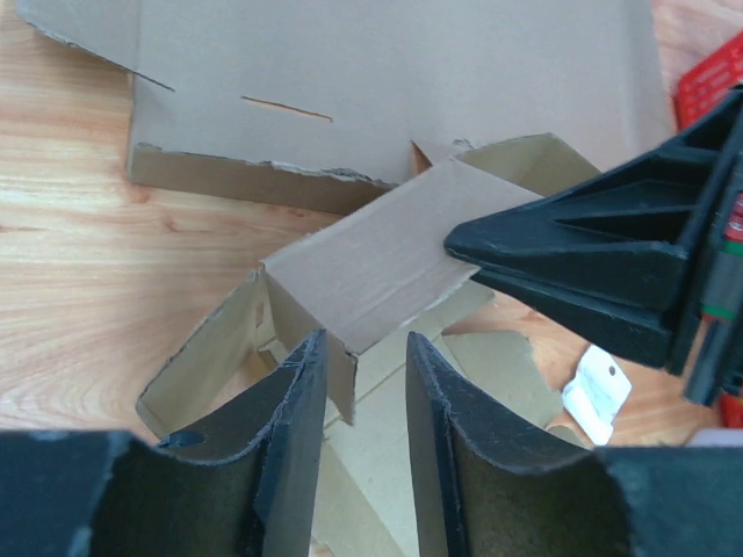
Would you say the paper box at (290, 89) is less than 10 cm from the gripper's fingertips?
No.

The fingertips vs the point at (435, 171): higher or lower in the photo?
Lower.

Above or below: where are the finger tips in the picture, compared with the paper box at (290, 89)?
Below.

